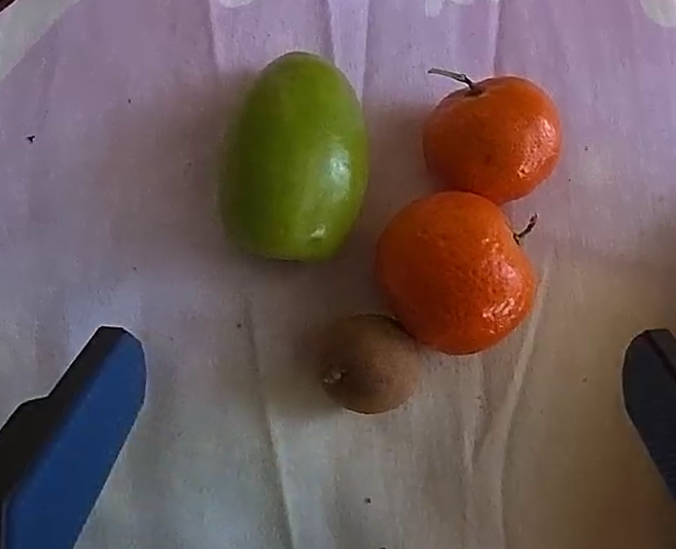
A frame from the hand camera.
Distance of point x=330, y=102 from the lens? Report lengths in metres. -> About 0.146 metres.
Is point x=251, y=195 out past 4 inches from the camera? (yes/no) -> yes
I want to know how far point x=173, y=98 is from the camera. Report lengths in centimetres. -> Estimated at 16.8 centimetres.
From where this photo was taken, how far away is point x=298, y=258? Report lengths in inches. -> Roughly 5.8 inches.
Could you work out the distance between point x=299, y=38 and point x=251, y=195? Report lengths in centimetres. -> Estimated: 6.1 centimetres.
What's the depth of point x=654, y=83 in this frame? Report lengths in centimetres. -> Approximately 18.4 centimetres.
